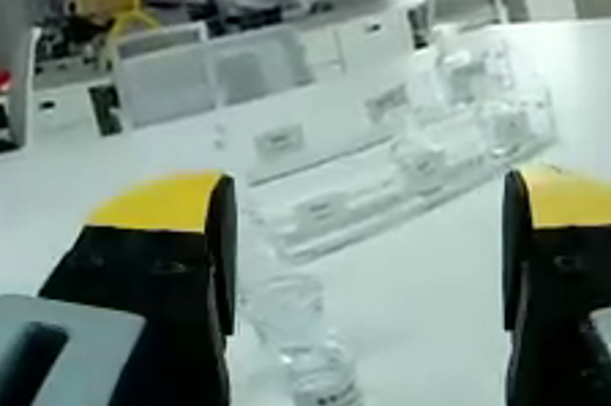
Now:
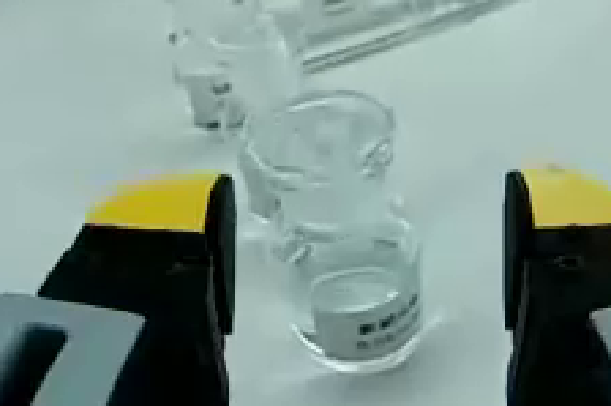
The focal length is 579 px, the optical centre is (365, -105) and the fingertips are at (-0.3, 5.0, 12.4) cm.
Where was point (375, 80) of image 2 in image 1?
[353, 262]
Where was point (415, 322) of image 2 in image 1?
[362, 399]
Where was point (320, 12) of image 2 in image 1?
[309, 217]
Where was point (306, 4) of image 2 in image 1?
[298, 213]
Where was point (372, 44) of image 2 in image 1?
[350, 237]
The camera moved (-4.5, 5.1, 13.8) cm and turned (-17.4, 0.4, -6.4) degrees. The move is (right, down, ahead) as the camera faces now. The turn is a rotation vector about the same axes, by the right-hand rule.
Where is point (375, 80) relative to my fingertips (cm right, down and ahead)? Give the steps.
Match in image 1: (353, 262)
Lens distortion: too large to triangulate
Estimated depth ≈ 34.6 cm
Right of the camera ≈ 0.6 cm
Down from the camera ≈ 11.4 cm
Offset = (right, down, depth) − fingertips = (0.6, 11.4, 34.6) − (-0.3, 5.0, 12.4) = (0.9, 6.4, 22.2) cm
Would closing now pinch that exact spot? no
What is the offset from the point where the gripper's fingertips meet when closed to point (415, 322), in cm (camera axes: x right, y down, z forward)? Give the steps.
Match in image 1: (362, 399)
Lens distortion: too large to triangulate
Estimated depth ≈ 14.2 cm
Right of the camera ≈ 1.6 cm
Down from the camera ≈ 13.1 cm
Offset = (right, down, depth) − fingertips = (1.6, 13.1, 14.2) − (-0.3, 5.0, 12.4) = (1.9, 8.1, 1.8) cm
Would closing now pinch that exact spot? no
